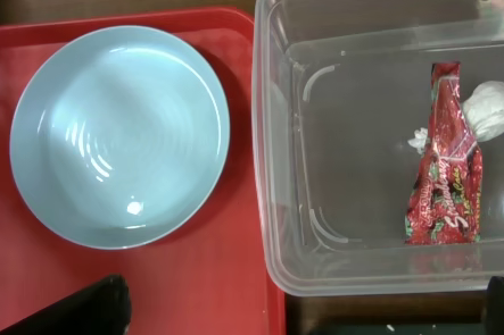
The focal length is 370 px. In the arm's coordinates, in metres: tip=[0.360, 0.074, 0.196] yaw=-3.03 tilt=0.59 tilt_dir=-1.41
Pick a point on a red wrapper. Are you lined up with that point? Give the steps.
Red wrapper: at (444, 206)
Where the gripper would land: (315, 241)
Gap right in the image ≈ 0.095 m
Gap up in the image ≈ 0.028 m
Image right, in the arm's axes = (cos(yaw), sin(yaw)) = (cos(-3.03), sin(-3.03)) = (-0.994, -0.111)
Image up, in the arm's axes = (-sin(yaw), cos(yaw)) = (0.111, -0.994)
Move = gap right × image right + gap up × image up = 0.095 × (-0.994, -0.111) + 0.028 × (0.111, -0.994) = (-0.091, -0.038) m
Goal = tip + move = (0.360, 0.074) + (-0.091, -0.038) = (0.269, 0.036) m
Distance to move = √((-0.091)² + (-0.038)²) = 0.099 m
Lined up (within 0.02 m)? 0.099 ≥ 0.02, so no
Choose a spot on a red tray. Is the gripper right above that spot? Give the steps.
Red tray: at (204, 293)
Where the gripper would land: (315, 241)
Gap right in the image ≈ -0.089 m
Gap up in the image ≈ -0.042 m
Image right, in the arm's axes = (cos(yaw), sin(yaw)) = (cos(-3.03), sin(-3.03)) = (-0.994, -0.111)
Image up, in the arm's axes = (-sin(yaw), cos(yaw)) = (0.111, -0.994)
Move = gap right × image right + gap up × image up = -0.089 × (-0.994, -0.111) + (-0.042) × (0.111, -0.994) = (0.084, 0.052) m
Goal = tip + move = (0.360, 0.074) + (0.084, 0.052) = (0.444, 0.126) m
Distance to move = √(0.084² + 0.052²) = 0.099 m
Lined up (within 0.02 m)? 0.099 ≥ 0.02, so no
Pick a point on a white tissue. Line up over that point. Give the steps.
White tissue: at (493, 106)
Where the gripper would land: (315, 241)
Gap right in the image ≈ 0.129 m
Gap up in the image ≈ 0.100 m
Image right, in the arm's axes = (cos(yaw), sin(yaw)) = (cos(-3.03), sin(-3.03)) = (-0.994, -0.111)
Image up, in the arm's axes = (-sin(yaw), cos(yaw)) = (0.111, -0.994)
Move = gap right × image right + gap up × image up = 0.129 × (-0.994, -0.111) + 0.100 × (0.111, -0.994) = (-0.117, -0.114) m
Goal = tip + move = (0.360, 0.074) + (-0.117, -0.114) = (0.243, -0.040) m
Distance to move = √((-0.117)² + (-0.114)²) = 0.163 m
Already lined up (within 0.02 m)? 0.163 ≥ 0.02, so no
